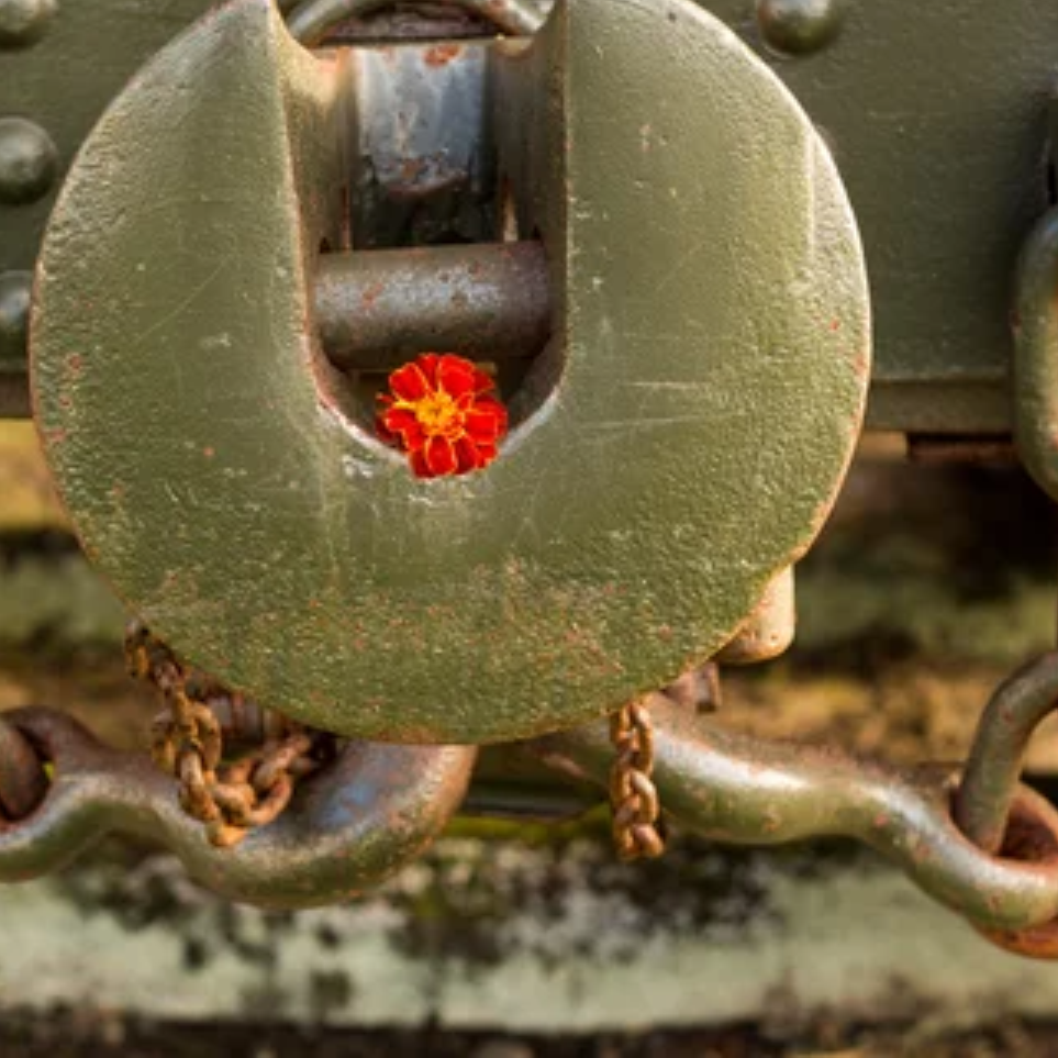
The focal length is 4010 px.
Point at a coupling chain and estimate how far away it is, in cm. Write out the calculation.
Pixel: (205, 749)
Endpoints: (126, 641), (278, 815)
Size in the image = √((278 − 126)² + (815 − 641)²) = 231 px
Real size ≈ 8.1 cm
Distance from the camera = focal length × real size ÷ size in the image = 4010 × 8.1 ÷ 231 = 140.6 cm
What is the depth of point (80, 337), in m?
1.305
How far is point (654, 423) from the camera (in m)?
1.285
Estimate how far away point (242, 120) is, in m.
1.288
